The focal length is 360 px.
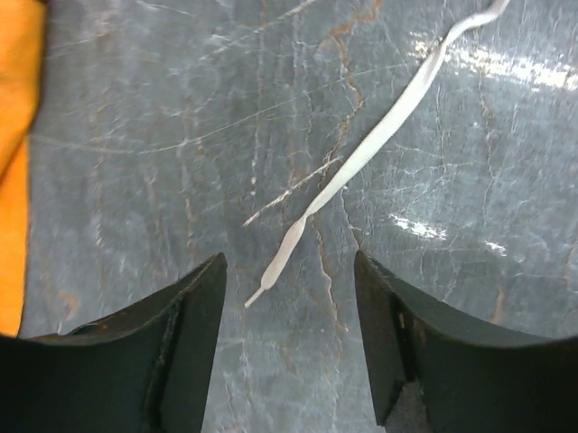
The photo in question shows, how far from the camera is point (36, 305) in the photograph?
0.783ft

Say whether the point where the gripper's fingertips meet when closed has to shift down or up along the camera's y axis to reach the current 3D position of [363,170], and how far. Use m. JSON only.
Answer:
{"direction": "up", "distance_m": 0.044}

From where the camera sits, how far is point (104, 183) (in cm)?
21.2

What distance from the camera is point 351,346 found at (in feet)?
0.705

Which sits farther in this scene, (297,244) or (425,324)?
(297,244)

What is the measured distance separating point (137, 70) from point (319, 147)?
109mm

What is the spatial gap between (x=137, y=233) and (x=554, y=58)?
0.242 m

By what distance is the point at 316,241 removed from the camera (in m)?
0.203

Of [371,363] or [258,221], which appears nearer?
[371,363]

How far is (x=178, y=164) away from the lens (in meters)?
0.203

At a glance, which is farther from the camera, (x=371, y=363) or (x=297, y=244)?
(x=297, y=244)

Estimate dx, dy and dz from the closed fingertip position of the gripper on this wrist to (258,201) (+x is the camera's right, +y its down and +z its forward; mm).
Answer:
(-19, -28, 53)

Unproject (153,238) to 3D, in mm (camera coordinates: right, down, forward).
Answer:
(-86, 13, 216)

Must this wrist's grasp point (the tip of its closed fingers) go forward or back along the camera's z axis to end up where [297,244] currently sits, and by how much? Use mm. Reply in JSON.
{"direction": "forward", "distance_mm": 56}

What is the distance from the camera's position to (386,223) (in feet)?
0.641

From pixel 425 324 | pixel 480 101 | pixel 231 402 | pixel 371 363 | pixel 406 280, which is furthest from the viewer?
pixel 231 402

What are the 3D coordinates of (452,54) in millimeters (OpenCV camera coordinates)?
(78, -80, 173)

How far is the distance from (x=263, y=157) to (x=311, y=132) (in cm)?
3.0

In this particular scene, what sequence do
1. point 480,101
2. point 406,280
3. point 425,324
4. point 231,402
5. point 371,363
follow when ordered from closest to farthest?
point 425,324, point 371,363, point 480,101, point 406,280, point 231,402

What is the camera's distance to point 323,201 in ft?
0.633

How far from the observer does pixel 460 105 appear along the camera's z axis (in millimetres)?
177

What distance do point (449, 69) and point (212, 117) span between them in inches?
4.93

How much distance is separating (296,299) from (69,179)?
157 millimetres

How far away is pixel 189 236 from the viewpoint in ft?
0.697

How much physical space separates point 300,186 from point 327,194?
0.016 metres

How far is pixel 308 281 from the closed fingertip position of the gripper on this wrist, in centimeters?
6.4

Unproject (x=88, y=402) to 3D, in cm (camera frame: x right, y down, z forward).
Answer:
(-3.2, 2.9, 5.5)
